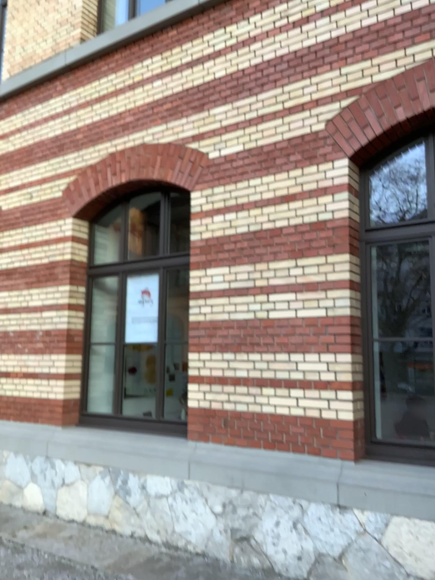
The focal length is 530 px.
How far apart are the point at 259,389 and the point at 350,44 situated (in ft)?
9.62

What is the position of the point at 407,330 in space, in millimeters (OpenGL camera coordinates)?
(1520, -319, -4227)

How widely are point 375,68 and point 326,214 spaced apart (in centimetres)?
119

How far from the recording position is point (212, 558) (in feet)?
13.4

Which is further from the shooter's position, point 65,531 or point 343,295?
point 65,531

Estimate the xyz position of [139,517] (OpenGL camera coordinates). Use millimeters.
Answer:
(-731, -2114, -4886)

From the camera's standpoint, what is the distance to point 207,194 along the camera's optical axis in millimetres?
4958

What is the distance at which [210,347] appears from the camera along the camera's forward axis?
474 centimetres

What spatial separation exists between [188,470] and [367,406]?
1.65m

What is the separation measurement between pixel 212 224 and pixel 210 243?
0.61 ft

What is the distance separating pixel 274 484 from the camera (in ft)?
13.6

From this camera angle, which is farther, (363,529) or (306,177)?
(306,177)

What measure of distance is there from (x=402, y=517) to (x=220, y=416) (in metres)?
1.65

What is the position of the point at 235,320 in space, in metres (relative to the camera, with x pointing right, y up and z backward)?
(0.15, -0.26, -4.62)

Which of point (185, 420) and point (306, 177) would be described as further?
point (185, 420)

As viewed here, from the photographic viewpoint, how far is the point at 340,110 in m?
4.28

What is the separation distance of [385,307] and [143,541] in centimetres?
290

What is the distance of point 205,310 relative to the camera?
15.8 ft

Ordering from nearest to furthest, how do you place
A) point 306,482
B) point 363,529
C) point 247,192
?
1. point 363,529
2. point 306,482
3. point 247,192

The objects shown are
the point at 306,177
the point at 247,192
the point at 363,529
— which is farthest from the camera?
the point at 247,192

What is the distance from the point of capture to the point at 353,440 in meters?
3.98

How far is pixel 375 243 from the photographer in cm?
471

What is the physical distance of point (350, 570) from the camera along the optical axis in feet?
12.2
